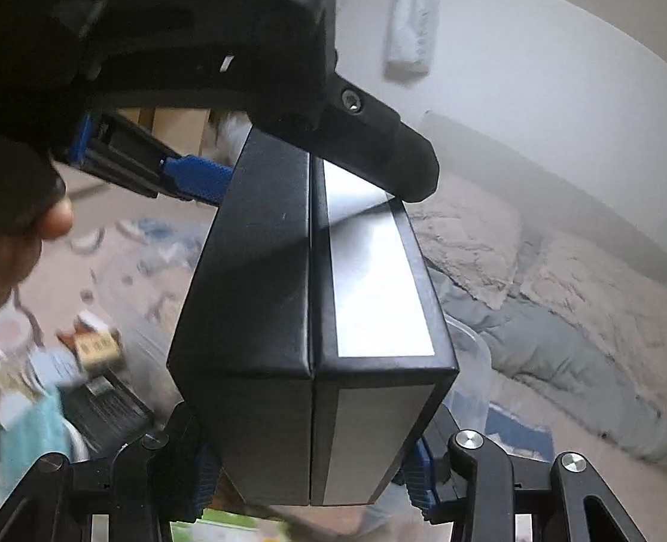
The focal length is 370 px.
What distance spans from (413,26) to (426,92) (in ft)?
0.764

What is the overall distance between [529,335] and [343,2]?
1199 mm

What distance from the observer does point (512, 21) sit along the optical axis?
2.862ft

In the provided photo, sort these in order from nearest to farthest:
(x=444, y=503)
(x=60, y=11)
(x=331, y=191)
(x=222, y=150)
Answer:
(x=60, y=11) < (x=444, y=503) < (x=331, y=191) < (x=222, y=150)

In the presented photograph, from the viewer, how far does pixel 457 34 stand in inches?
37.98

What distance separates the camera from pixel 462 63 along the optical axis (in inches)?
39.28

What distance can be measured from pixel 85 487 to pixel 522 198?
1243 mm

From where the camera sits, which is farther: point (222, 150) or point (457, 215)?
point (222, 150)

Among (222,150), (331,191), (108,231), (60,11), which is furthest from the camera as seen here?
(222,150)

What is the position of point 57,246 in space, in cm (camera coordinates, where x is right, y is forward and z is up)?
(-50.8, 53.9, 4.7)

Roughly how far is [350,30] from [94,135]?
4.151 feet

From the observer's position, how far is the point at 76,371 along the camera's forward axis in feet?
1.265

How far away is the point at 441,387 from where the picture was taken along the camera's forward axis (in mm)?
60

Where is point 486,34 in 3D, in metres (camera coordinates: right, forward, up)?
(0.501, 0.927, 0.752)

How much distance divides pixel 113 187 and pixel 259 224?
0.941m

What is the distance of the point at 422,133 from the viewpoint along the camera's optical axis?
3.715ft

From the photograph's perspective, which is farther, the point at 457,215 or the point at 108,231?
the point at 457,215

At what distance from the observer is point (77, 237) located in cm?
59.1

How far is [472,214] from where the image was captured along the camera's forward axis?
827mm

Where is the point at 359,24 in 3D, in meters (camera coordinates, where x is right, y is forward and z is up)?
(0.103, 1.065, 0.851)

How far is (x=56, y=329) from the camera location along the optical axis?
1.403ft

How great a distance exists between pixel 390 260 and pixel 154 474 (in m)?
0.070
